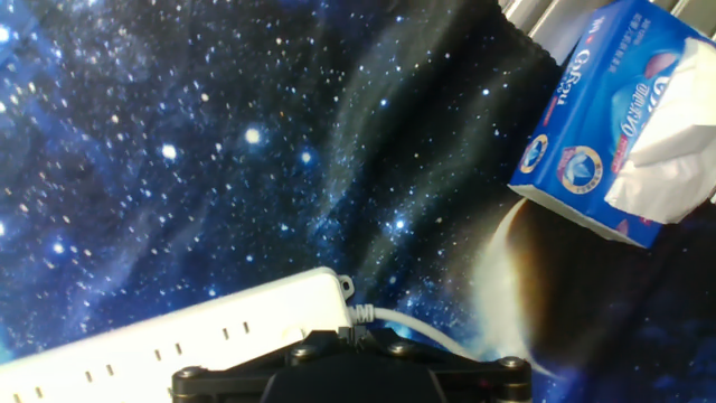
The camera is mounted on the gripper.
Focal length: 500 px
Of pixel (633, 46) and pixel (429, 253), pixel (633, 46) is higher.
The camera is 330 millimeters above the table.
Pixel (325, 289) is 25 millimeters above the table.
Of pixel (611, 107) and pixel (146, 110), pixel (611, 107) is higher.
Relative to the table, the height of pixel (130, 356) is 27 millimeters.
